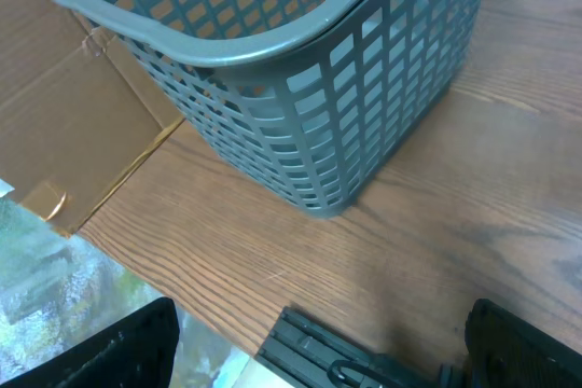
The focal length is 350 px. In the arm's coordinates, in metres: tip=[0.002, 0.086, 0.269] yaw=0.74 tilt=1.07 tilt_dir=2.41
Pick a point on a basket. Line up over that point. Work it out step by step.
Basket: pixel (303, 80)
Going straight down, the gripper lands: below the picture
Gap right in the picture ≈ -0.019 m
Gap up in the picture ≈ 0.165 m
Picture right, in the arm's axes = (cos(yaw), sin(yaw)) = (cos(0.74), sin(0.74)) = (0.738, 0.674)
Picture up, in the arm's axes = (-sin(yaw), cos(yaw)) = (-0.674, 0.738)
Move = gap right × picture right + gap up × picture up = -0.019 × (0.738, 0.674) + 0.165 × (-0.674, 0.738) = (-0.125, 0.109) m
New position = tip + move = (0.002, 0.086) + (-0.125, 0.109) = (-0.123, 0.195) m
Length of the move = √((-0.125)² + 0.109²) = 0.166 m
Lined up to begin with (within 0.02 m)? 0.166 ≥ 0.02, so no
